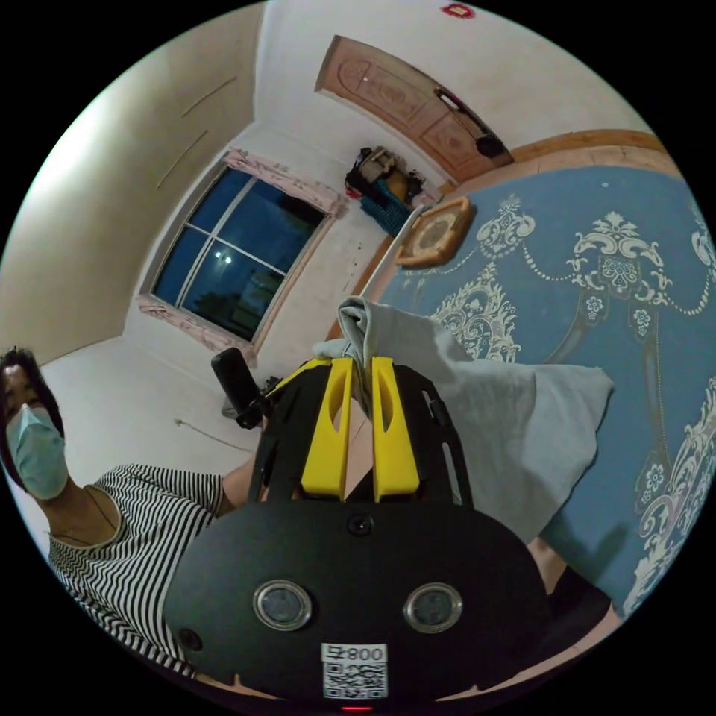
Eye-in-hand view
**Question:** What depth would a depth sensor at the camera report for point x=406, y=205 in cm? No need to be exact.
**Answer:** 271

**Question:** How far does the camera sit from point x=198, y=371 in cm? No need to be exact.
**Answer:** 303

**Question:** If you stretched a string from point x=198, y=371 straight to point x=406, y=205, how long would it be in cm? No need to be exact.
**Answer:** 447

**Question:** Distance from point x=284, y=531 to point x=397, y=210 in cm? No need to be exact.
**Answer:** 383

